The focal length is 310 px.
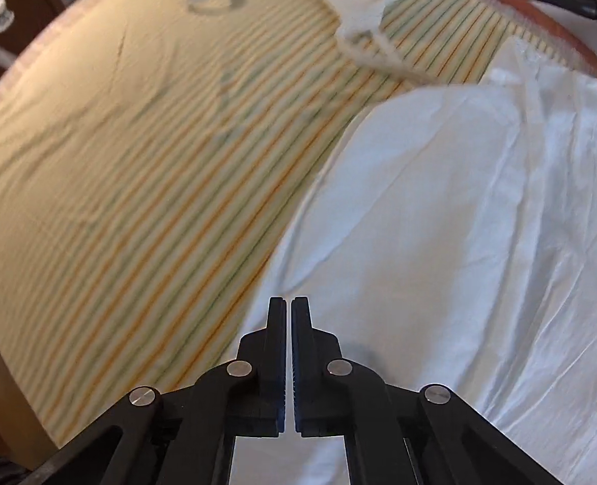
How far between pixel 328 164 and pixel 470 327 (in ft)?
0.36

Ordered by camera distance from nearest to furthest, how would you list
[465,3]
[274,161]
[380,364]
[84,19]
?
[380,364]
[274,161]
[465,3]
[84,19]

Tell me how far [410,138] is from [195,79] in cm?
14.8

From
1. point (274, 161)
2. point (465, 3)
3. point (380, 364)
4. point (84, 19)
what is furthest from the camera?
point (84, 19)

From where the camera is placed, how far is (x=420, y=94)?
146mm

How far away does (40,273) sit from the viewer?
0.513 feet

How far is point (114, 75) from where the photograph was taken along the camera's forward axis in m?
0.20

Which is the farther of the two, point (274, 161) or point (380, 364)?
point (274, 161)

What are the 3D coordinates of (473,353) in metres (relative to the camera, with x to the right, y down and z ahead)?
(0.088, 0.057, 0.133)

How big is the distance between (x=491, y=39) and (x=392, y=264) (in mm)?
229

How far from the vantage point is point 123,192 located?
16.7 centimetres

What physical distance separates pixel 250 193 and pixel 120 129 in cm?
11.1

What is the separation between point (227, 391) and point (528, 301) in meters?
0.15

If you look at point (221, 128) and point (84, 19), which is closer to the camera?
point (221, 128)

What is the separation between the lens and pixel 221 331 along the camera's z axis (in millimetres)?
144

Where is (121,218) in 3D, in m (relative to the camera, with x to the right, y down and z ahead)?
(-0.103, -0.013, 0.162)

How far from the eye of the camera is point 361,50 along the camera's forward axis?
0.598 feet

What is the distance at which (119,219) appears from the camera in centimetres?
16.2

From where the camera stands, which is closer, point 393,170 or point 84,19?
point 393,170

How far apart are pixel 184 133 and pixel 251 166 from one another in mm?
51

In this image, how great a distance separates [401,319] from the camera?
0.453ft

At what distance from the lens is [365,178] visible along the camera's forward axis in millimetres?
150

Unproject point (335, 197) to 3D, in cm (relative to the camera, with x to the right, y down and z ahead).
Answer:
(1.8, -2.2, 15.1)
